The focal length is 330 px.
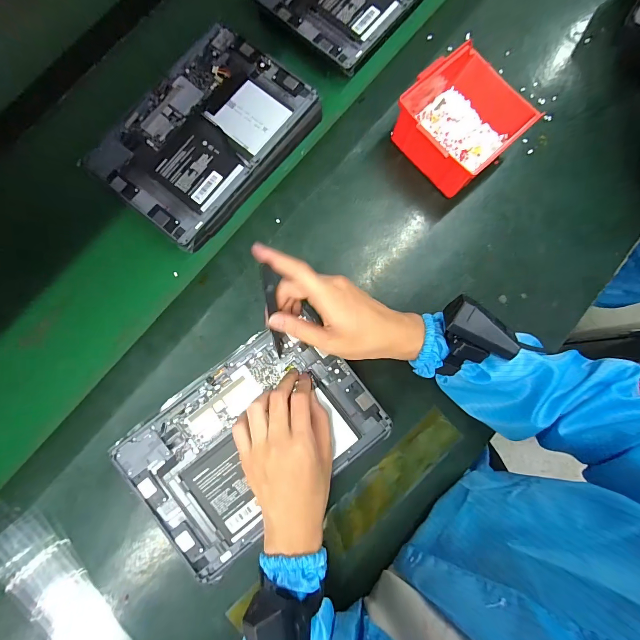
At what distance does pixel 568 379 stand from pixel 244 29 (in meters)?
0.56

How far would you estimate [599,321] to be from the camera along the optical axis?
47.11 inches

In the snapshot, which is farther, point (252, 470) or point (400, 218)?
point (400, 218)

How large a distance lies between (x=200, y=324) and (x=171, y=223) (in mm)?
125

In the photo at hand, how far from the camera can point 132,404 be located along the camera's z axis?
1.223 ft

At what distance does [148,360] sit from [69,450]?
0.432 feet

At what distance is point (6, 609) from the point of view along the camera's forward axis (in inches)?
14.20

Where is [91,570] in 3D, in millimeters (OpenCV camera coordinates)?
(-252, 276, 362)

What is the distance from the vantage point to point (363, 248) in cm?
40.2

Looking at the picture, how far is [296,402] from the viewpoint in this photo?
0.30 metres

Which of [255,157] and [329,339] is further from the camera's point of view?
[255,157]

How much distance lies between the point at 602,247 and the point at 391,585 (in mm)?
456

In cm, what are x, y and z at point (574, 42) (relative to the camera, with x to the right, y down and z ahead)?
(34.9, -38.1, 45.1)

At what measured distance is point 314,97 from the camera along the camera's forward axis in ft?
1.36

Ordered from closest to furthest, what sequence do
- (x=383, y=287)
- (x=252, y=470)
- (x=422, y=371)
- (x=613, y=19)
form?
(x=252, y=470)
(x=422, y=371)
(x=383, y=287)
(x=613, y=19)

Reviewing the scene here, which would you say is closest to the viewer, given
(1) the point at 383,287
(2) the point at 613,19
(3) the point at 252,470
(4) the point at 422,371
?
(3) the point at 252,470

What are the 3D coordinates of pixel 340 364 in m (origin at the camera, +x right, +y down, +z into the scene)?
(0.022, 0.049, 0.362)

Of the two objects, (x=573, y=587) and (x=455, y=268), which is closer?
(x=573, y=587)

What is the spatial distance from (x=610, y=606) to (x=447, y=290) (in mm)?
292

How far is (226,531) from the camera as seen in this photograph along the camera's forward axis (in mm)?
342

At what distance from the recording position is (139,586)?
359 mm

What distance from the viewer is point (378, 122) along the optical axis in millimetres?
423

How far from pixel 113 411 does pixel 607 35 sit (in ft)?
2.64
